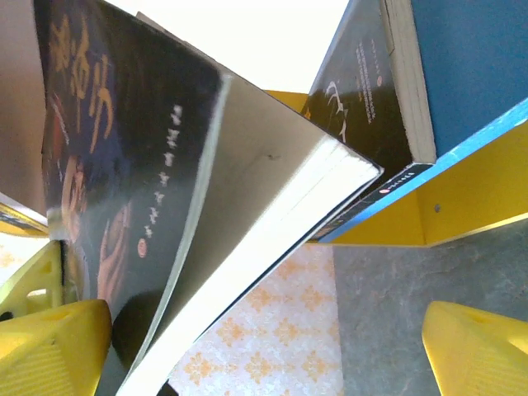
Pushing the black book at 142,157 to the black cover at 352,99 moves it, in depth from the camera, farther
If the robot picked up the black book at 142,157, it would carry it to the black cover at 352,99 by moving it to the right in the frame.
